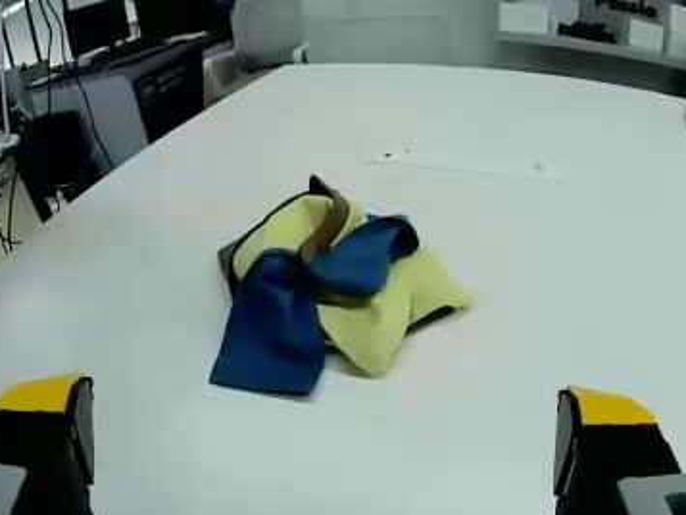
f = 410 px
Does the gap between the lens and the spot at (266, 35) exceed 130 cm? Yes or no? Yes
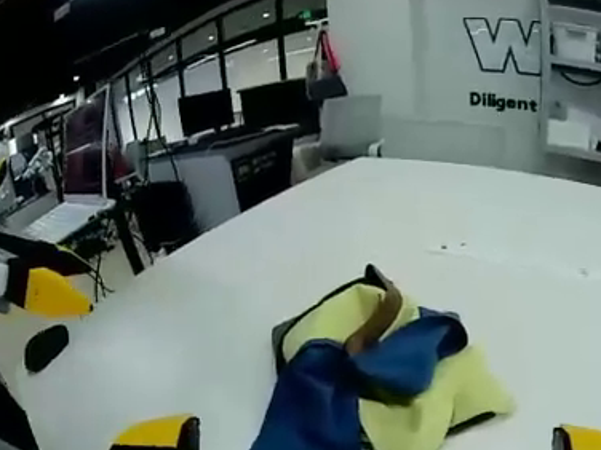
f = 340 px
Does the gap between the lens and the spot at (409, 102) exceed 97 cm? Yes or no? Yes
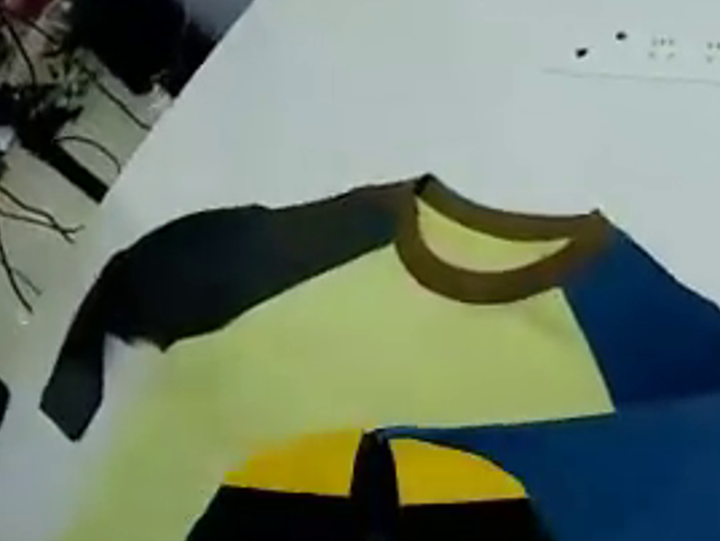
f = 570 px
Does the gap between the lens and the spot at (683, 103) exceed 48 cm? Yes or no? No
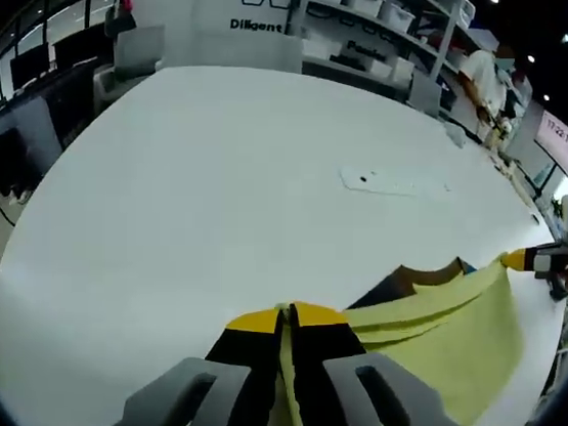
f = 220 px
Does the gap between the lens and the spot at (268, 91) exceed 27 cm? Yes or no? Yes
